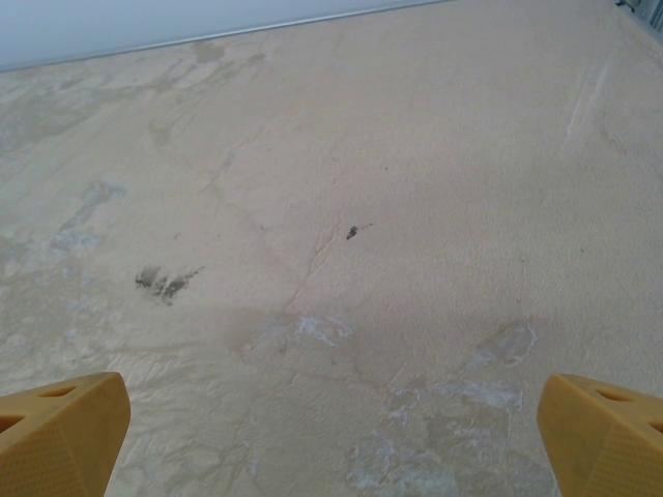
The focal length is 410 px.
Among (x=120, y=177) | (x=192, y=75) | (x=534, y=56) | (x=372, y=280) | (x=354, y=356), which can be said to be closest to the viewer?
(x=354, y=356)

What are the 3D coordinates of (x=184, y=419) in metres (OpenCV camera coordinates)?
(-0.057, 0.069, 0.161)

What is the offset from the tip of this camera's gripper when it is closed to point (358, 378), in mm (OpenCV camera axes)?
(11, 19, 68)

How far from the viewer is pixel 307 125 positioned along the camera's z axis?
0.270 meters

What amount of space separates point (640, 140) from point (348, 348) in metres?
0.198

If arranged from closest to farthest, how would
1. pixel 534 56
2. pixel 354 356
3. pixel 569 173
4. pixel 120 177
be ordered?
pixel 354 356 < pixel 569 173 < pixel 120 177 < pixel 534 56

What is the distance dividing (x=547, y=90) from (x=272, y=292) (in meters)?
0.217

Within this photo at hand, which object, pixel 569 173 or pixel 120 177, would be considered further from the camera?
pixel 120 177

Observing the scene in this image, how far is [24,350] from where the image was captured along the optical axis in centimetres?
19.1

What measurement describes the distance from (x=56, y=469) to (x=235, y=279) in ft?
0.425

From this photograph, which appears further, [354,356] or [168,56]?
[168,56]

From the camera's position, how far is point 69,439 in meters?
0.076

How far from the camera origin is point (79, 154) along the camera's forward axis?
28.5 centimetres

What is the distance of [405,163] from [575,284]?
10.8cm

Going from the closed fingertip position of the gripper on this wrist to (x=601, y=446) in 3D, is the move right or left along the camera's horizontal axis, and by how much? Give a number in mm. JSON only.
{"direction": "right", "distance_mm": 49}

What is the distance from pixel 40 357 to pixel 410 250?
180 mm

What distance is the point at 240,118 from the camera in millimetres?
286

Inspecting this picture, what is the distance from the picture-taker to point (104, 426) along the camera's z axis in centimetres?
8.7

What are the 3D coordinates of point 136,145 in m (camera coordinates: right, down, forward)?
(-0.135, -0.070, 0.283)

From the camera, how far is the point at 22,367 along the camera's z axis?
0.186 m

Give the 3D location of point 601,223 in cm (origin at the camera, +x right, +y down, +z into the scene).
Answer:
(12.9, -1.1, 19.2)

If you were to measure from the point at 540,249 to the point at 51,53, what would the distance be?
19.06 inches

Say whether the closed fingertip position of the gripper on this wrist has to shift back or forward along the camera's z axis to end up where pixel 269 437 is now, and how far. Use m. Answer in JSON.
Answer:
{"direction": "forward", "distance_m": 0.059}

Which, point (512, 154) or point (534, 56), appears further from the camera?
point (534, 56)

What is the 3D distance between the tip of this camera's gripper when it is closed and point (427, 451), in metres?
0.071

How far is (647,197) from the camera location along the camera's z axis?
0.197m

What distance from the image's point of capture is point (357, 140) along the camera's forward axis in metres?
0.253
